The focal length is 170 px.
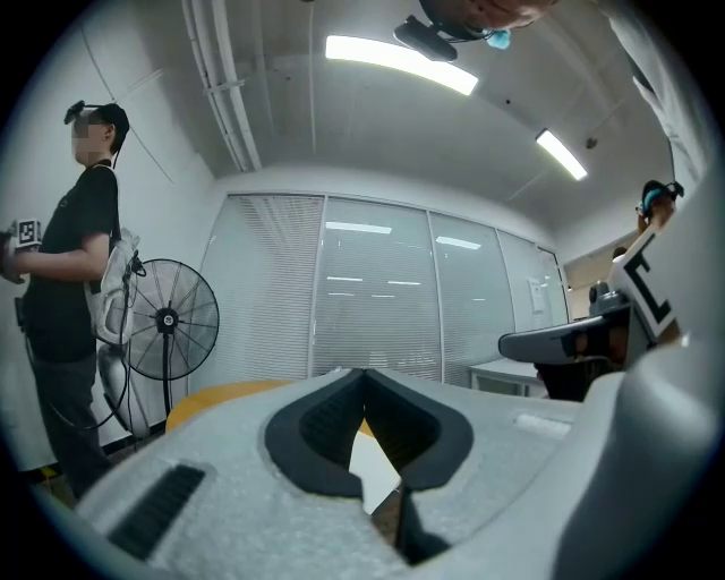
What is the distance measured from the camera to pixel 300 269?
1.343 meters

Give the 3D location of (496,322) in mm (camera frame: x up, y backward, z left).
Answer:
(-407, -1582, -1480)

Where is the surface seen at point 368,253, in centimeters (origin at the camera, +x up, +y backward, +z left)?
(29.0, -150.0, -5.2)

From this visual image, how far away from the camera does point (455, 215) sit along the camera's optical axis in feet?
6.088

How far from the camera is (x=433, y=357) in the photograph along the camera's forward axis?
1349 millimetres

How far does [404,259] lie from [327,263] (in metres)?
0.704

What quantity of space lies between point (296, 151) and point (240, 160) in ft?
2.221

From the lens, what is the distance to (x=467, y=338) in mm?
1461

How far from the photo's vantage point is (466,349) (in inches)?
56.18

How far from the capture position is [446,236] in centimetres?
175.0

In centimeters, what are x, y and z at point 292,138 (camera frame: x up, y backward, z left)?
(193.7, -173.4, 92.1)

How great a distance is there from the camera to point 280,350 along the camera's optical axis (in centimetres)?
114.6

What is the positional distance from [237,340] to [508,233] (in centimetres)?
350.5

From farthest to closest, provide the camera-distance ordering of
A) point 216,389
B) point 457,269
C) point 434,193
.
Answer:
point 434,193 → point 457,269 → point 216,389

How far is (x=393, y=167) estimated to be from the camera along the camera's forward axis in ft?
6.214

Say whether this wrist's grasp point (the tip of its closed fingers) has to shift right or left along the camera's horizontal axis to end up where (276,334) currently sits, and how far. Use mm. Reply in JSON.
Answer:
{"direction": "left", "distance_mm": 652}

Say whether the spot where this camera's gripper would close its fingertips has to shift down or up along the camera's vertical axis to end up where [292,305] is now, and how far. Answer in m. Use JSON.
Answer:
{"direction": "down", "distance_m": 0.099}

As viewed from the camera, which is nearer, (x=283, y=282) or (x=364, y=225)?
(x=283, y=282)

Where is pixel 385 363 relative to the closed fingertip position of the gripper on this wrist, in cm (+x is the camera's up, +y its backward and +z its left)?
(-55.9, -115.8, -17.2)

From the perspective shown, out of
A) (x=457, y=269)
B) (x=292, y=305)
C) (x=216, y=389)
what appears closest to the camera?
(x=216, y=389)

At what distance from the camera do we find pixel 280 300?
4.084 feet

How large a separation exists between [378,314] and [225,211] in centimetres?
178.6

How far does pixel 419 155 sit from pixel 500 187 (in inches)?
67.00

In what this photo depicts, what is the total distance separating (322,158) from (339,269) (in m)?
1.453

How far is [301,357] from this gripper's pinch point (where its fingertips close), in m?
1.243

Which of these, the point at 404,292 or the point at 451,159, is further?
the point at 451,159

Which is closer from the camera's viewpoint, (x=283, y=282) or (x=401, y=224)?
(x=283, y=282)
